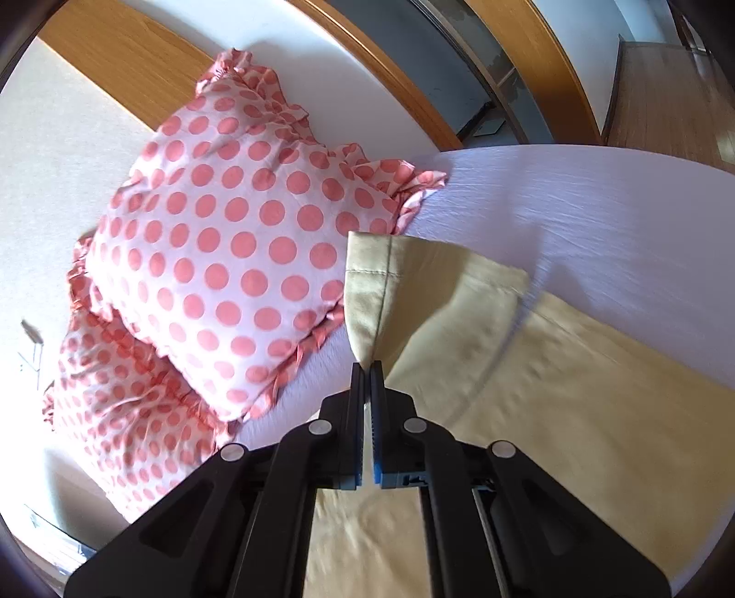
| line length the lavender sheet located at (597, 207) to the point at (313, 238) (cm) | 26.4 |
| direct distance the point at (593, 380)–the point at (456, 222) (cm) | 18.8 |
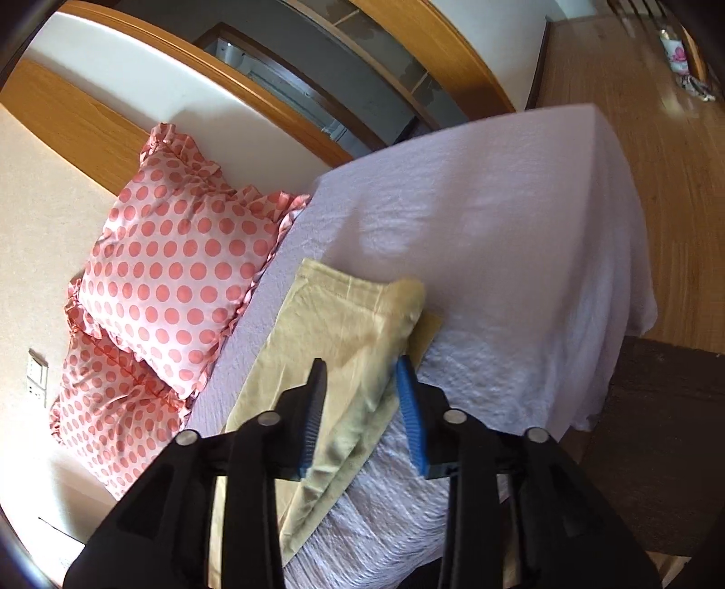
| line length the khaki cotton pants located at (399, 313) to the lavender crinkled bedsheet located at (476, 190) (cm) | 9.9 |
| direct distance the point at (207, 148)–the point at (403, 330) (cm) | 66.5 |
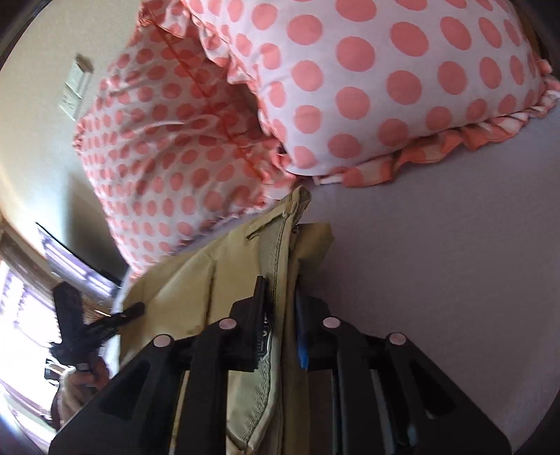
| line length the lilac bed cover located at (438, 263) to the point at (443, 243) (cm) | 1.5 |
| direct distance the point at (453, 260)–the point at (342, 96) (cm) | 15.0 |
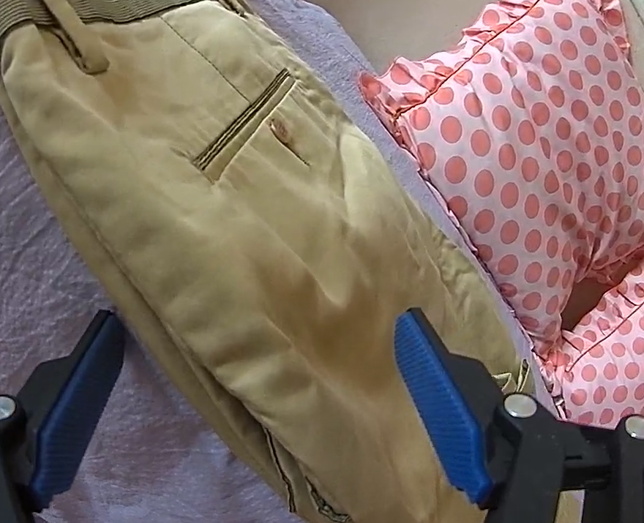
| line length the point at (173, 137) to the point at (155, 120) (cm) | 0.8 |
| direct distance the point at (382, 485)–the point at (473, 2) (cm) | 67.9 |
